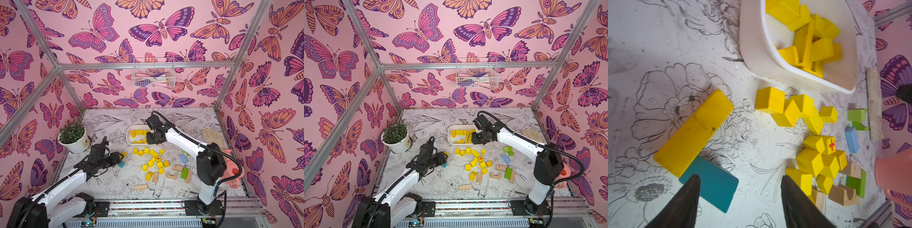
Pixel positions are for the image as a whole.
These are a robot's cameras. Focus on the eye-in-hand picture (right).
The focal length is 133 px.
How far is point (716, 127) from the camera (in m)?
0.150
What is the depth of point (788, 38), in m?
0.247
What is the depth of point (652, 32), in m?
0.136
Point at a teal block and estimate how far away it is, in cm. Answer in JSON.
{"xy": [710, 186], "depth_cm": 13.4}
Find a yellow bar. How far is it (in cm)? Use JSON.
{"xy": [694, 130], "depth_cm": 13.8}
